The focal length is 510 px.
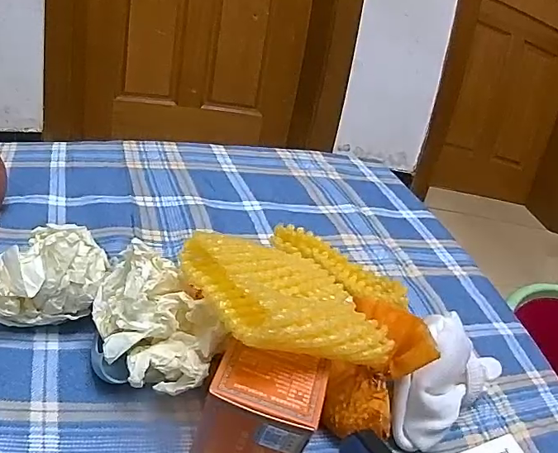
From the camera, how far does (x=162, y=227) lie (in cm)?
35.2

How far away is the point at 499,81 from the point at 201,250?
216.9cm

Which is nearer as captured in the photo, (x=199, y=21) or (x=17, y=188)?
(x=17, y=188)

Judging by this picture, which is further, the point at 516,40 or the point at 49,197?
the point at 516,40

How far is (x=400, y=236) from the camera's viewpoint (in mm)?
421

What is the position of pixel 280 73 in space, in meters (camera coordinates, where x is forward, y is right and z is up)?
(1.816, 0.027, 0.558)

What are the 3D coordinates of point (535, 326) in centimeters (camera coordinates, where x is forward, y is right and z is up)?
(47.2, 27.2, -9.0)

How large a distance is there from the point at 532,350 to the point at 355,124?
1482 millimetres

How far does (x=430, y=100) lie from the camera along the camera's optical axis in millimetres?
1760

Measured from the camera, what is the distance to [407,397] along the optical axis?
0.227m

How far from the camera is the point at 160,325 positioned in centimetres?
21.0

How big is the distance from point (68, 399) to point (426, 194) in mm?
1918

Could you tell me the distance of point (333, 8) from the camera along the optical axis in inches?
61.51

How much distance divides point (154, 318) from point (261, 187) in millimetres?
244

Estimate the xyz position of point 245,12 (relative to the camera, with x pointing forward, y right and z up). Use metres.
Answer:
(1.682, -0.077, 0.748)

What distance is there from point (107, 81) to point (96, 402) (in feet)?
5.546

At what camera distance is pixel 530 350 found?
33.0 centimetres

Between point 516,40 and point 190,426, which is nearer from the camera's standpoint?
point 190,426

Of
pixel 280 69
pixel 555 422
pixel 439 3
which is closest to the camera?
pixel 555 422

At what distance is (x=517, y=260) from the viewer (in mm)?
1817

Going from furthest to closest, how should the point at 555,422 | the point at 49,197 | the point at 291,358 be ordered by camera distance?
1. the point at 49,197
2. the point at 555,422
3. the point at 291,358

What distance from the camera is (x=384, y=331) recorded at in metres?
0.218

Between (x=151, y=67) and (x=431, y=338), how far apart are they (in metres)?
1.692
